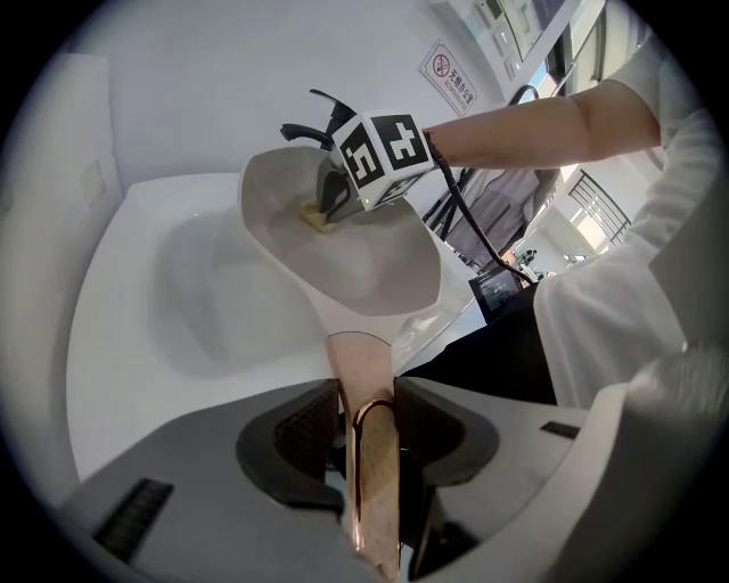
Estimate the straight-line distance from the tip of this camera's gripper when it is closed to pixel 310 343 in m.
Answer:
0.08

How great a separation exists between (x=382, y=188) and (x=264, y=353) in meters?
0.19

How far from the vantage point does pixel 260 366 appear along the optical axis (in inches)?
5.16

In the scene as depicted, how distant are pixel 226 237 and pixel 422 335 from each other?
0.29 metres

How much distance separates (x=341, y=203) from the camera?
248mm

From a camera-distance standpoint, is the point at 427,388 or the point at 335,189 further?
the point at 335,189

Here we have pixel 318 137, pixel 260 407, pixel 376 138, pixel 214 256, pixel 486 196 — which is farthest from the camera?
pixel 486 196

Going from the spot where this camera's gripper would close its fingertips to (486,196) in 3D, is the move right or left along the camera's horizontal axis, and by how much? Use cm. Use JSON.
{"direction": "right", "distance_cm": 62.9}

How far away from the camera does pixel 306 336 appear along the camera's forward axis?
0.17m

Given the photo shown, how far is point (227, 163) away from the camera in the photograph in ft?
0.77

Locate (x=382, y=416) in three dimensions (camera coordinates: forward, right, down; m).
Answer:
(0.093, 0.011, 0.076)

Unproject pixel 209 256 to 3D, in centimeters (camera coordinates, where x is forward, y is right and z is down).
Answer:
(15.7, -18.1, -4.3)

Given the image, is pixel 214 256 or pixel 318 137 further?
pixel 318 137

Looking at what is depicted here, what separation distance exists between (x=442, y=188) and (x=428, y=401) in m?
0.76

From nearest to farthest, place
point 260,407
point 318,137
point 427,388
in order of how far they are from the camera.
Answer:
point 260,407
point 427,388
point 318,137

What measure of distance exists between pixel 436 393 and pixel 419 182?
676mm

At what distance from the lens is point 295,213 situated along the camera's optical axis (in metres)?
0.27

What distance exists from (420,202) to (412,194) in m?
0.06

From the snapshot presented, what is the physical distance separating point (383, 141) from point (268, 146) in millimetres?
297

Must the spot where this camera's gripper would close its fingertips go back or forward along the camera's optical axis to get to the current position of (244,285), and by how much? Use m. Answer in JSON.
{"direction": "forward", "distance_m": 0.053}

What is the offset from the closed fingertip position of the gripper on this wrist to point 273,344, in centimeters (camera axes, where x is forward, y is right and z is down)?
(3.7, -9.3, -0.6)

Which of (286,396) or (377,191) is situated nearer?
(286,396)

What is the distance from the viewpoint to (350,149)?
0.461 ft

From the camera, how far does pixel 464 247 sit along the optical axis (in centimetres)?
84.8

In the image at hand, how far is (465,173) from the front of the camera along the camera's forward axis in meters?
0.55

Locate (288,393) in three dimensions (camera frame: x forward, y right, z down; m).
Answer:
(0.068, -0.034, 0.045)

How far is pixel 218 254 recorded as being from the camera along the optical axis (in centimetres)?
16.4
